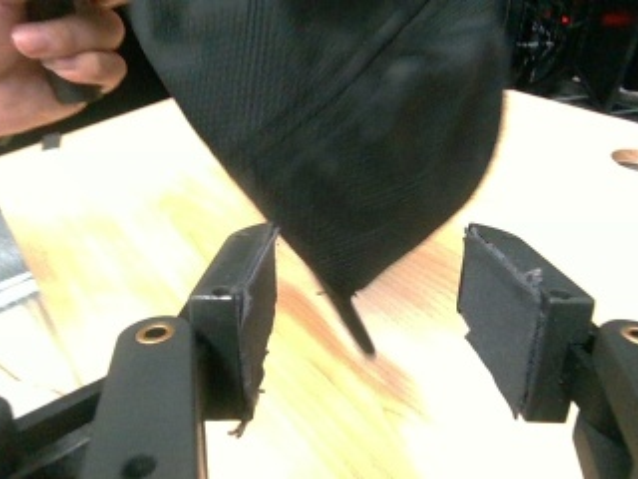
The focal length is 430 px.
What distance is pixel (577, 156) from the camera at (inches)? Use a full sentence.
The depth of pixel (577, 156) is 17.7 in.
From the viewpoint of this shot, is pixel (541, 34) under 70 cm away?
No
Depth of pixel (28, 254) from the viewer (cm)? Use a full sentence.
Seen from the camera, pixel (28, 254) lies at a depth of 38.9 cm.
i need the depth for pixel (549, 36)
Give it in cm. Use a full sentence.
In camera coordinates, pixel (549, 36) has a depth of 175.2 cm.
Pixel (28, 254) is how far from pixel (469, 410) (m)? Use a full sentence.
A string stretched from pixel (469, 410) to pixel (28, 254) would measure 0.383 m.
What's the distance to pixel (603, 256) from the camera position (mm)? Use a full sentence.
Pixel (603, 256) sits 334 mm from the camera.
